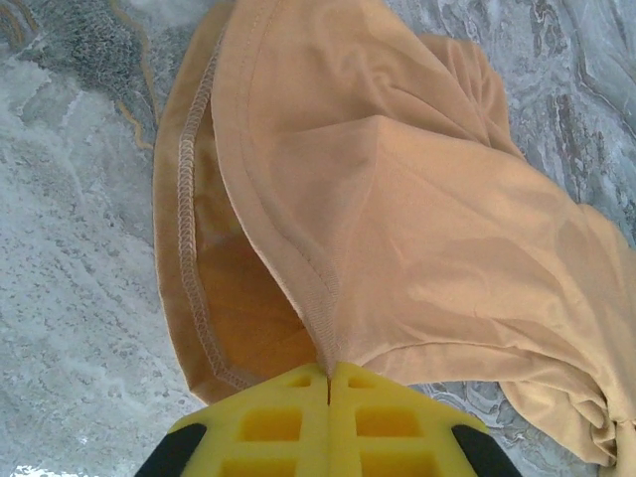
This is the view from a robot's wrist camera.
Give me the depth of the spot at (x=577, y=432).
32.1 centimetres.
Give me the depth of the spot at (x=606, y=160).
36.9 centimetres.
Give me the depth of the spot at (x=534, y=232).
24.6 centimetres.
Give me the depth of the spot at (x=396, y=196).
19.9 centimetres.
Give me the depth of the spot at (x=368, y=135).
18.7 centimetres.
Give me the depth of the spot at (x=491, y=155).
22.3 centimetres.
